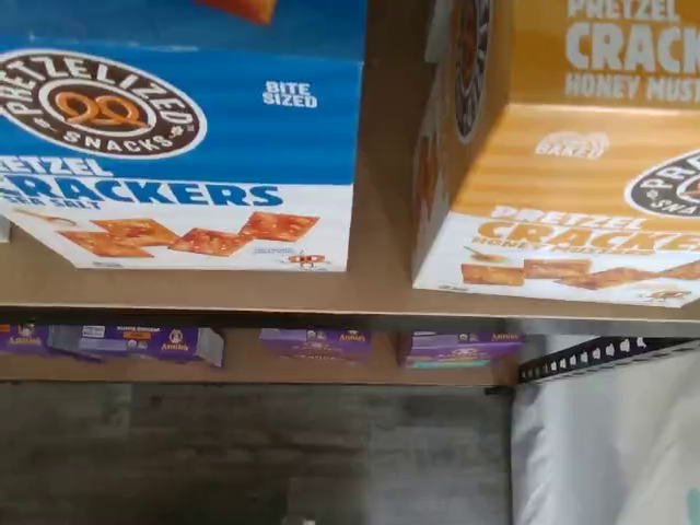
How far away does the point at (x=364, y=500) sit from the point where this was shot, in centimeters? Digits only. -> 101.6
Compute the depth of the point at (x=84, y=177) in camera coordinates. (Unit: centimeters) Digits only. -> 22.0
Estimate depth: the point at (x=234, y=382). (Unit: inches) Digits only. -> 41.4
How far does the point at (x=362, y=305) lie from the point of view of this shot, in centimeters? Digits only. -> 35.1
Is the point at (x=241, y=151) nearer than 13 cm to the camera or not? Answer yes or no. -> no
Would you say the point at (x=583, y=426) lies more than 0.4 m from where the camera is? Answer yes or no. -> yes
